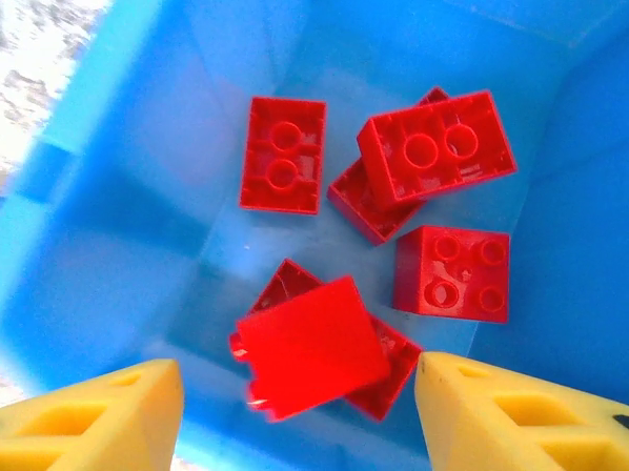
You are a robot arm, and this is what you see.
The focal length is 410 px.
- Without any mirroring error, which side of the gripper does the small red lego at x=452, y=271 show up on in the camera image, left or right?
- right
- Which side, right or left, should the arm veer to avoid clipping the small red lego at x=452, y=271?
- left
